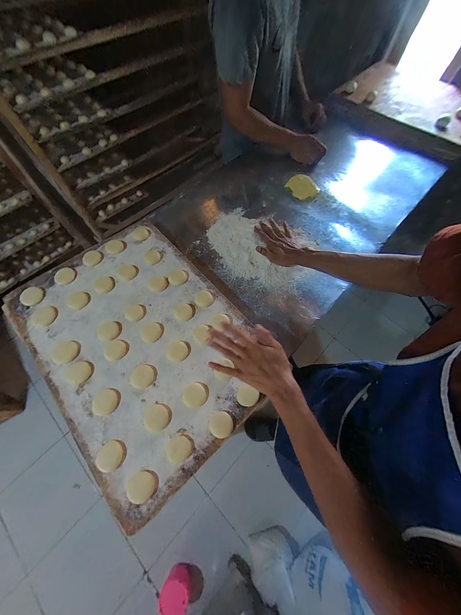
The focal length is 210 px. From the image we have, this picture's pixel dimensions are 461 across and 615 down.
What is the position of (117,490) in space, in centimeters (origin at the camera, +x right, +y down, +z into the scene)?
(-20.3, 32.9, 37.7)

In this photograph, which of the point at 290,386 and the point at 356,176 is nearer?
the point at 290,386

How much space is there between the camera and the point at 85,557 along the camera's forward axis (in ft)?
3.40

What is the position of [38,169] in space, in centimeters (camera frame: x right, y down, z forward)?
(-107.5, -77.4, 117.8)

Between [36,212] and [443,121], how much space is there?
2212 millimetres

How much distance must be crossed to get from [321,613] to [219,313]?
4.290 ft

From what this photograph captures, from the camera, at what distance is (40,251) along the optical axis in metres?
1.53

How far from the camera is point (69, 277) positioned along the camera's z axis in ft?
1.82

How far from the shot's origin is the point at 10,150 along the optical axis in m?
1.06

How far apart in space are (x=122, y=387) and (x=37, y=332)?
0.25 metres

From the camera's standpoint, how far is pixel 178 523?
107.9cm

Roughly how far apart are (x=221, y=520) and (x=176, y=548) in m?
0.24

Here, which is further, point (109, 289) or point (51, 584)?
point (51, 584)

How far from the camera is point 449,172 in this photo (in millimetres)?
853

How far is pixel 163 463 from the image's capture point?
15.53 inches

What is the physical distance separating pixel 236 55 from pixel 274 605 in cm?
208.3

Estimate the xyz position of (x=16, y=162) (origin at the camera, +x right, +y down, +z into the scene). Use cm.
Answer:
(-112.2, -76.2, 110.5)

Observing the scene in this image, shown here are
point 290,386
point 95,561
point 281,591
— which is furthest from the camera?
point 95,561

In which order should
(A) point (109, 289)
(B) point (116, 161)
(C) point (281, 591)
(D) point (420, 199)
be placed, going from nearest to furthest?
(A) point (109, 289) → (D) point (420, 199) → (C) point (281, 591) → (B) point (116, 161)

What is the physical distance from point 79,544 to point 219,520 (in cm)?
70.3

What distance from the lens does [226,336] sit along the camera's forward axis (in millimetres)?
428

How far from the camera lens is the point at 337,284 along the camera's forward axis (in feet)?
1.98

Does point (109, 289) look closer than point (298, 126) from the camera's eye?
Yes
